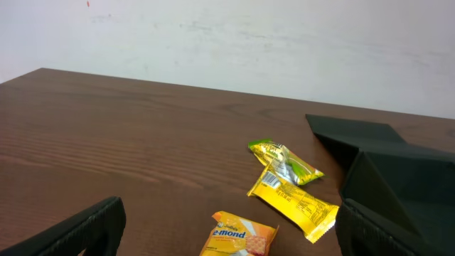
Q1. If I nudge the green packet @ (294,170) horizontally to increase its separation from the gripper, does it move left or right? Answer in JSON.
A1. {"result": "right"}

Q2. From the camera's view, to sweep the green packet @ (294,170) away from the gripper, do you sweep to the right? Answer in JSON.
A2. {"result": "yes"}

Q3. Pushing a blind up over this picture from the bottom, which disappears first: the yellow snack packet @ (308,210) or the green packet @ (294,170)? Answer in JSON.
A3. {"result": "the yellow snack packet"}

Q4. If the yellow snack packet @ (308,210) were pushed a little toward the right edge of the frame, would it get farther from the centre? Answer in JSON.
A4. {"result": "yes"}

